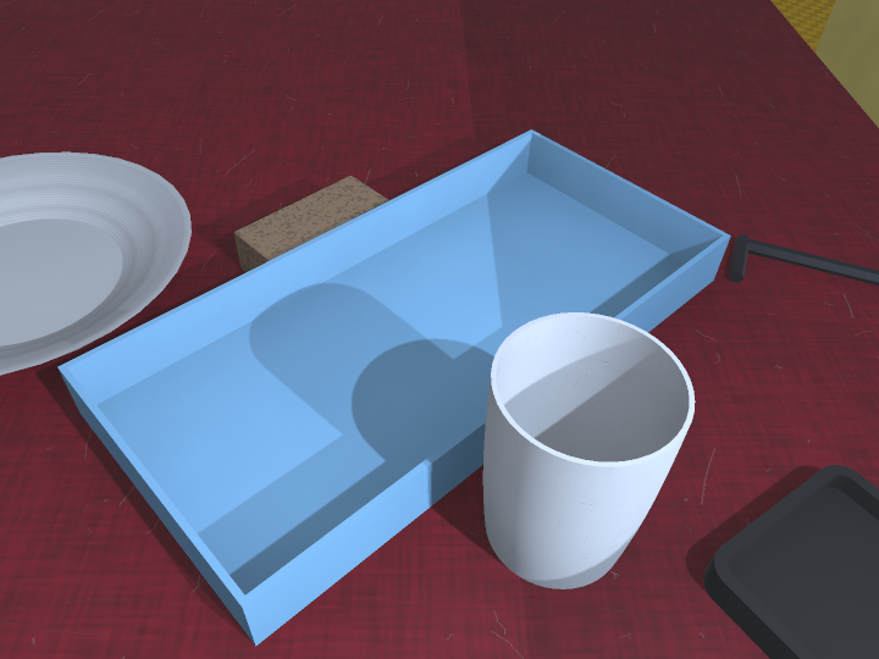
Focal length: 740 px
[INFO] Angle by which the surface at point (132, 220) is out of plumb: 62 deg
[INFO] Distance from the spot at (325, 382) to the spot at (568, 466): 5 inches
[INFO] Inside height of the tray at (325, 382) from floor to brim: 1 inch
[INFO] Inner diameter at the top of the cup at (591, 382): 2 inches
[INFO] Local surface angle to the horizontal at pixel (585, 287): 0 deg
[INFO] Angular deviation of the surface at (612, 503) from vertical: 1 deg
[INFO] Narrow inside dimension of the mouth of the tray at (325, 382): 5 inches
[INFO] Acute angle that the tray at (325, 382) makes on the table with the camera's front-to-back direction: 45 deg
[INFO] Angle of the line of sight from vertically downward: 45 deg
